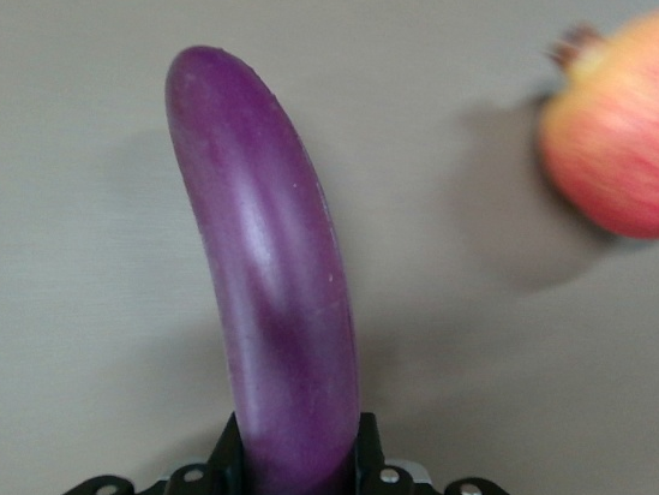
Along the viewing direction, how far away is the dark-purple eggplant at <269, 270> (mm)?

About 110 millimetres.

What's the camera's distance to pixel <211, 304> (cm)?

18.1 centimetres or so.

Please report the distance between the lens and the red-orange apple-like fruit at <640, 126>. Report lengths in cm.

Its depth is about 15.1 centimetres.

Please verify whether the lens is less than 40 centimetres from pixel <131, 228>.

yes

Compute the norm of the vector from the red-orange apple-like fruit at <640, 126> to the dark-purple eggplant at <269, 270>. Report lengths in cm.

Somewhere around 13.0 centimetres.

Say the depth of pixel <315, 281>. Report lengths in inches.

Around 4.5 inches.

